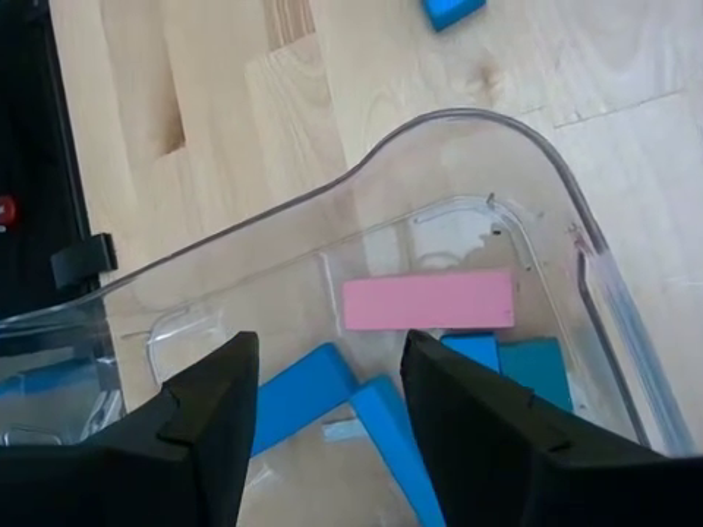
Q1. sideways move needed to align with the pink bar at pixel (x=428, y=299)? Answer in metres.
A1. That's 0.050 metres to the right.

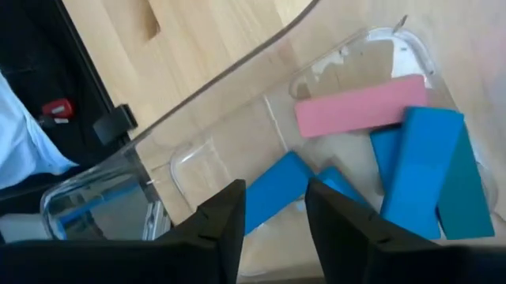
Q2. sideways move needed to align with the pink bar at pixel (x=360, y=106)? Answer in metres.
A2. That's 0.053 metres to the right.

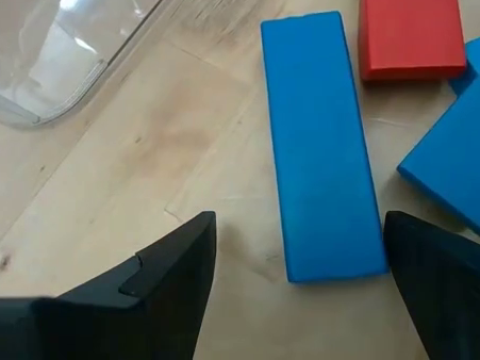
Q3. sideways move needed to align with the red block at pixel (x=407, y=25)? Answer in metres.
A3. That's 0.036 metres to the right.

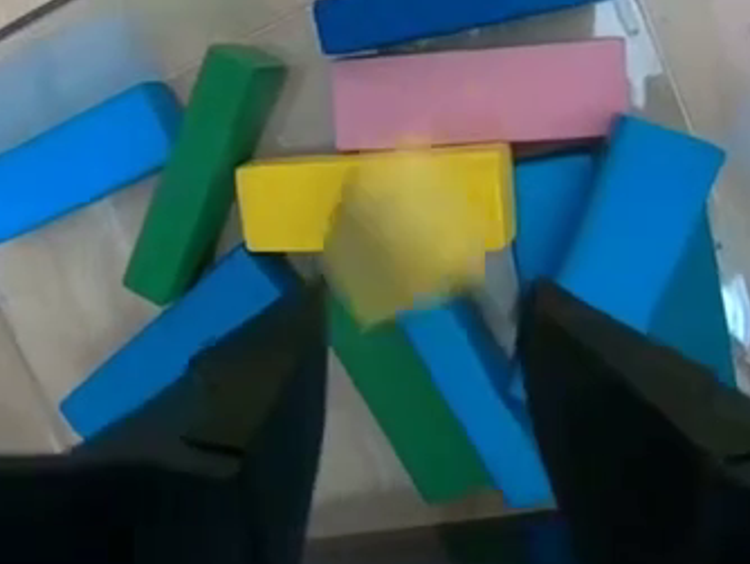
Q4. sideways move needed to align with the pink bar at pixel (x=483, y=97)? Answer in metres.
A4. That's 0.019 metres to the right.

